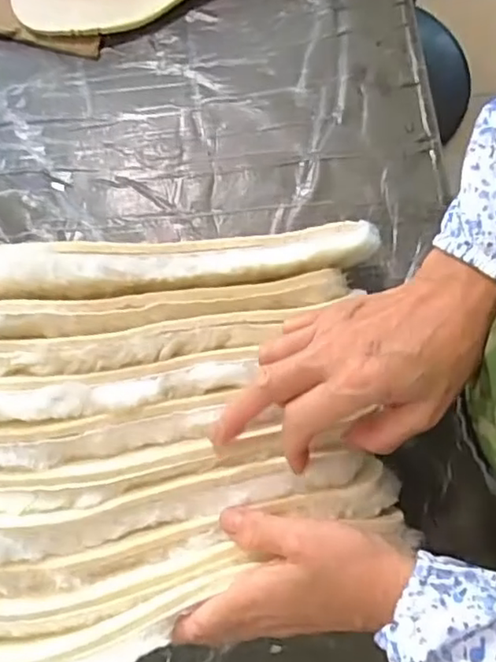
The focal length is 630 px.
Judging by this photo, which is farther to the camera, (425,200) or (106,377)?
(425,200)

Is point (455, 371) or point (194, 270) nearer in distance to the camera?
point (455, 371)

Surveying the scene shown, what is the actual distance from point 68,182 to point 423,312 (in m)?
0.292

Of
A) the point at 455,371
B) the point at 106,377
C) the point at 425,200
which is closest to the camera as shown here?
the point at 455,371

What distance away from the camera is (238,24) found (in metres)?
0.498

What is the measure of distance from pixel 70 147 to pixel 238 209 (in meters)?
0.139

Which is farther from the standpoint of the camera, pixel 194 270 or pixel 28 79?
pixel 28 79

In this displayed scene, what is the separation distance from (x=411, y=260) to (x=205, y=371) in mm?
187

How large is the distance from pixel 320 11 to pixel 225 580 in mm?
421

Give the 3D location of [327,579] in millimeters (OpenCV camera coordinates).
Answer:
(40, 125, 322)

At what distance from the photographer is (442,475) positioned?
440mm

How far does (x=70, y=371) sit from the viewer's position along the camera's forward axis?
37.0 cm

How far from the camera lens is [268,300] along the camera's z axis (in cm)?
39.9

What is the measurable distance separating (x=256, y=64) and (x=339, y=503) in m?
0.333

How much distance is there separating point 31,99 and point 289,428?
0.339 metres

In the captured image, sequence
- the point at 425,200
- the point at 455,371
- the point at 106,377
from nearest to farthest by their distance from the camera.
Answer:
the point at 455,371 → the point at 106,377 → the point at 425,200

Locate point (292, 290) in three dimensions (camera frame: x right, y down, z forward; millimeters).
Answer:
(28, -26, 400)

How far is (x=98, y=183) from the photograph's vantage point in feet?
1.565

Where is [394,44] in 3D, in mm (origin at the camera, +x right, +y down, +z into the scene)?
(115, -227, 493)

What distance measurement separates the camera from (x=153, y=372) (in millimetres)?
378

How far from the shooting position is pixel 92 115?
1.600 feet

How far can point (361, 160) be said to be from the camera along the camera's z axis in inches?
18.71

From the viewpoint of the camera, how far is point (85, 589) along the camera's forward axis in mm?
354
